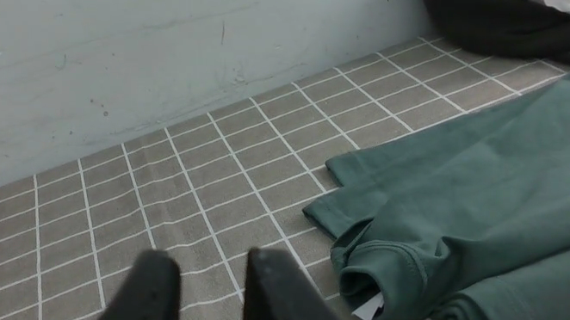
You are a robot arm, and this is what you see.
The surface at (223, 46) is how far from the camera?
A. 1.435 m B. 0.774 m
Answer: B
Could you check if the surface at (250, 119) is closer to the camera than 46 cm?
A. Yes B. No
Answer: B
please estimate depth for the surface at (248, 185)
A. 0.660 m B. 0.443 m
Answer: A
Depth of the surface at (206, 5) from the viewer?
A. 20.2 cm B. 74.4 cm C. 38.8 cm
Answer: B
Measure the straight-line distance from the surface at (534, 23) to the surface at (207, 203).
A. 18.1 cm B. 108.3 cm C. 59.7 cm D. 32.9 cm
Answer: D
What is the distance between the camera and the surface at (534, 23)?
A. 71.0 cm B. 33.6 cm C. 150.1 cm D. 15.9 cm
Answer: A
